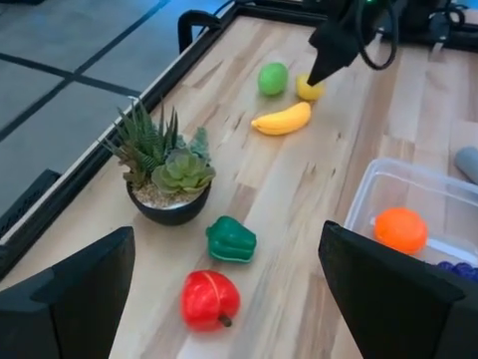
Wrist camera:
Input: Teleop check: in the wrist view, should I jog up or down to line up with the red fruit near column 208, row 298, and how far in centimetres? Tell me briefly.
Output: I'd say 14.8 centimeters down.
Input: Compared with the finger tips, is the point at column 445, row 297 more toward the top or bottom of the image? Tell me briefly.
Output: The point at column 445, row 297 is nearer the bottom of the image than the finger tips.
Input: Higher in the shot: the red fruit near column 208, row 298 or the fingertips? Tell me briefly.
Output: The fingertips are higher in the shot.
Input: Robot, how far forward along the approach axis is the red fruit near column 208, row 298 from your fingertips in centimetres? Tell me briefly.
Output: Around 14.9 centimeters to go.
